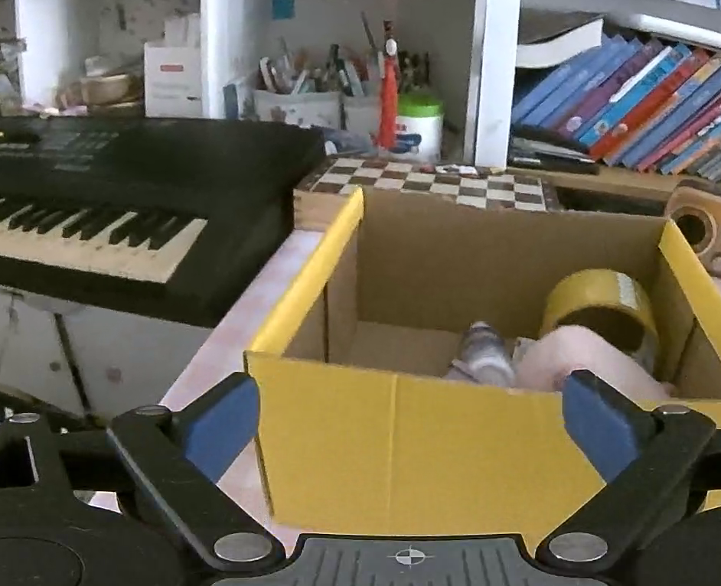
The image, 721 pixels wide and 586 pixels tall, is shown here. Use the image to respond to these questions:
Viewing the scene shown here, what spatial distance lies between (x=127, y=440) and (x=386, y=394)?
15.6cm

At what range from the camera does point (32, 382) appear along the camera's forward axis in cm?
117.3

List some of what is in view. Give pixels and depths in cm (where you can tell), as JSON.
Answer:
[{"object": "yellow tape roll", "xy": [598, 310], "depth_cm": 35.9}, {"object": "yellow-edged cardboard box", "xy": [412, 449], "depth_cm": 24.7}, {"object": "small bottle", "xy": [484, 353], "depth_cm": 34.8}, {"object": "black keyboard", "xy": [50, 189], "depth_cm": 64.2}, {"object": "pink plush toy", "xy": [571, 359]}]

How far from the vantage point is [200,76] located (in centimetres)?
80.8

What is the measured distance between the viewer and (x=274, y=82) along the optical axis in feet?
2.809

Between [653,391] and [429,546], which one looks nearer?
[429,546]

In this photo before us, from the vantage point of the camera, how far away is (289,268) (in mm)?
549

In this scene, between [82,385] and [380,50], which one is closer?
[380,50]

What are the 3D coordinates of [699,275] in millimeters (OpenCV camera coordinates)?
(207, -7, 306)

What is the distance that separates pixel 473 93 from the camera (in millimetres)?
687

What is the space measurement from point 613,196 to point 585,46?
0.212m

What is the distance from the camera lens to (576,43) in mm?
634

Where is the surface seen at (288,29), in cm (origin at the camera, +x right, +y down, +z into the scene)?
(-13.5, -46.4, 93.6)

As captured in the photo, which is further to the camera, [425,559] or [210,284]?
[210,284]

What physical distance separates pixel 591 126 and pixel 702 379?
53.3 centimetres

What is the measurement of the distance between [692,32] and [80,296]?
31.18 inches

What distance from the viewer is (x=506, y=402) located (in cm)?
22.3

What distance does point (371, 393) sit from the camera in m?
0.236
